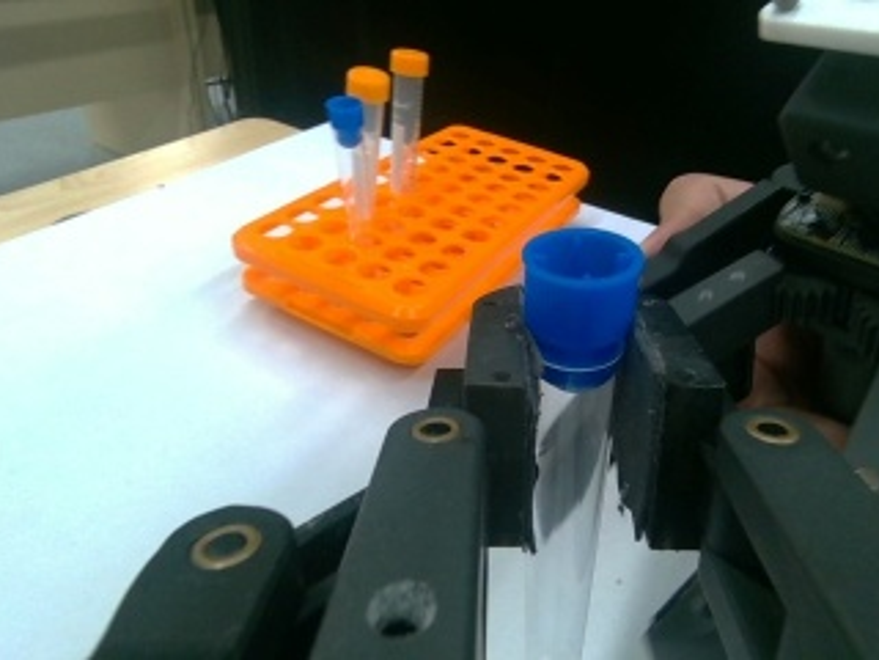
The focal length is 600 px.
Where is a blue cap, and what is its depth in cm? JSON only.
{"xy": [583, 262], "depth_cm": 10.2}
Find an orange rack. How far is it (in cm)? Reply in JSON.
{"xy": [385, 284], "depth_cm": 29.7}
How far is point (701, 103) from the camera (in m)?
0.92
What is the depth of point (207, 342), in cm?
31.8
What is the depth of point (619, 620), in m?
0.23
